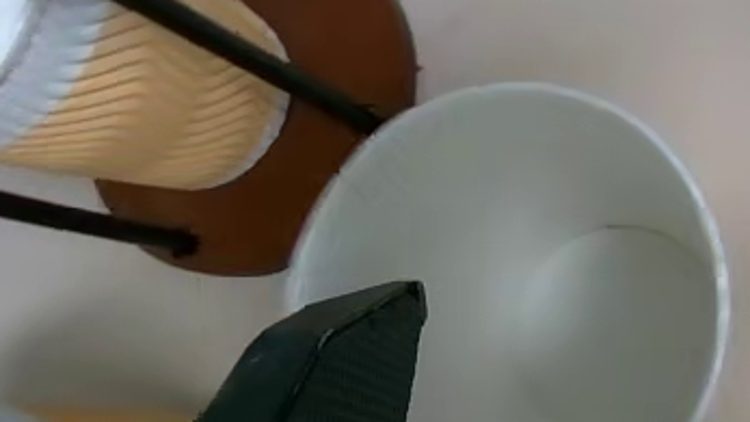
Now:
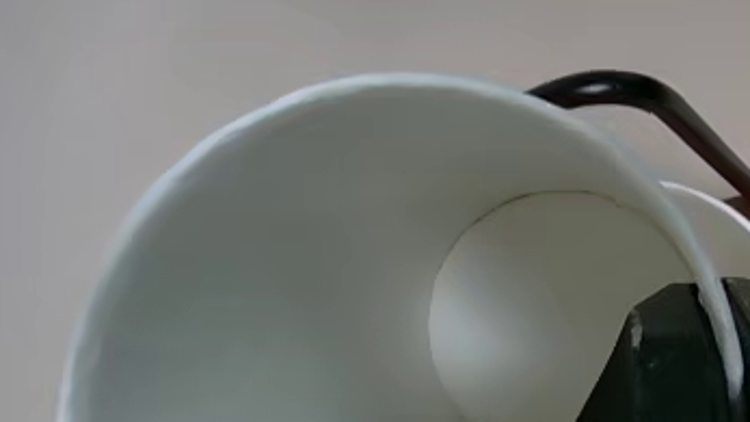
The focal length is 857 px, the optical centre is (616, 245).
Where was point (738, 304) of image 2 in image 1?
on the gripper
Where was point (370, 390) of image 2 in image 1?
out of view
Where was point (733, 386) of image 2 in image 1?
on the gripper
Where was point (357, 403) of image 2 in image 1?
out of view
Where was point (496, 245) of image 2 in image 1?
out of view
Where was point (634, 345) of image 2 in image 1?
on the gripper
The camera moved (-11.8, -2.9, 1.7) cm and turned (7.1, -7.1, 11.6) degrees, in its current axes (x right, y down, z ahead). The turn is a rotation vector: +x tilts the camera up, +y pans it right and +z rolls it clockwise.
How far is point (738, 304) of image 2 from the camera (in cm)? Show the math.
Match in image 1: it moves with the camera, so can't triangulate
Depth by eye ≈ 8.2 cm
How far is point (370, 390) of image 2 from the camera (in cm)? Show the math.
Match in image 1: out of view, so can't triangulate
Depth by eye ≈ 13.8 cm
